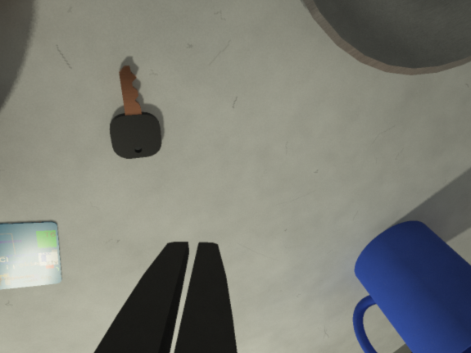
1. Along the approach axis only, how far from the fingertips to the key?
7.4 cm.
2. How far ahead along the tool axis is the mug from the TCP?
7.9 cm.
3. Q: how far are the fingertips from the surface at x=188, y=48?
10.2 cm.
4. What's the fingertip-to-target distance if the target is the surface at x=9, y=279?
16.1 cm.
